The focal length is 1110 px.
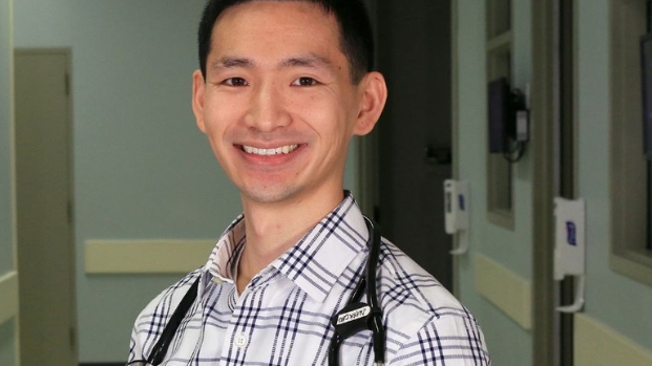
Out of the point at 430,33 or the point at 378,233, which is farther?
the point at 430,33

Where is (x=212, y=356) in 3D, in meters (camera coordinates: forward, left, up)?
(1.30, 0.13, -0.20)

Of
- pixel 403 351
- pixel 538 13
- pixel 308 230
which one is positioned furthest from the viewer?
pixel 538 13

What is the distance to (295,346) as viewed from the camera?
48.8 inches

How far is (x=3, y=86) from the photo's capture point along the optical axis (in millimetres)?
5507

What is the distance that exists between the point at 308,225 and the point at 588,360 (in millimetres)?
2645

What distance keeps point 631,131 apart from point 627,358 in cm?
72

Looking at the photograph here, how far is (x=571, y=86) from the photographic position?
15.2ft

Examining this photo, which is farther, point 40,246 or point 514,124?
point 40,246

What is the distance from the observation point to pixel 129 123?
7384mm

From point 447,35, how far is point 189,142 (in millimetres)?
2038

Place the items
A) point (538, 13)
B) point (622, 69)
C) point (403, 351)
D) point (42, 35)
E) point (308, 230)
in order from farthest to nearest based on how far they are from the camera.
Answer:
point (42, 35), point (538, 13), point (622, 69), point (308, 230), point (403, 351)

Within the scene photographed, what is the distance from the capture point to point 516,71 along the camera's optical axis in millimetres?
5214

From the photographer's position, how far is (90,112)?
7379 millimetres

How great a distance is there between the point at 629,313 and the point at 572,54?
4.25 ft

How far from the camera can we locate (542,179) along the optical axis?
4684 millimetres

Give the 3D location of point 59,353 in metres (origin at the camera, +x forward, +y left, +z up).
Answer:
(7.44, 1.78, -1.14)

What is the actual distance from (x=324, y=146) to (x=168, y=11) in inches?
247

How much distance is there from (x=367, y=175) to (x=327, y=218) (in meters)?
5.87

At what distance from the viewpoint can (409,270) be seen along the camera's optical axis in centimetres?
124

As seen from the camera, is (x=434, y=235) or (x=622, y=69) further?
(x=434, y=235)

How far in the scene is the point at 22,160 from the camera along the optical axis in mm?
7363

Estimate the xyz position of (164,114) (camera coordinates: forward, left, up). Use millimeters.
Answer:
(7381, 1067, 450)
